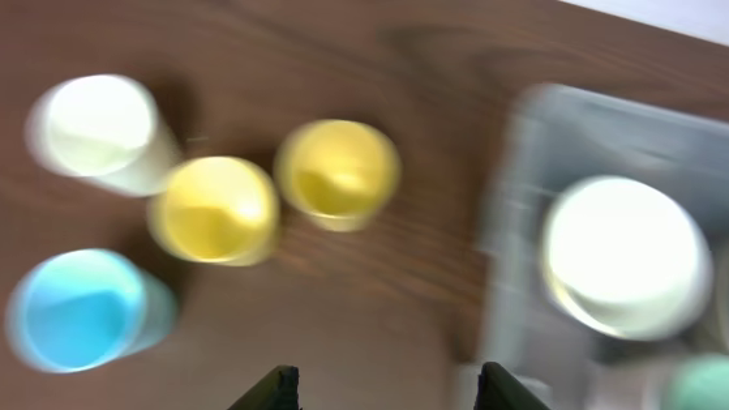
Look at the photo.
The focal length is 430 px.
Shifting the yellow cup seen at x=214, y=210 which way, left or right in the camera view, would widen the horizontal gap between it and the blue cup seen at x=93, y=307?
right

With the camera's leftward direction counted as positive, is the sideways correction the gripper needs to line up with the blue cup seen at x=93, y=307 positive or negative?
positive

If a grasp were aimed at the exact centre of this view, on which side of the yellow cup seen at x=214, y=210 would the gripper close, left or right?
right

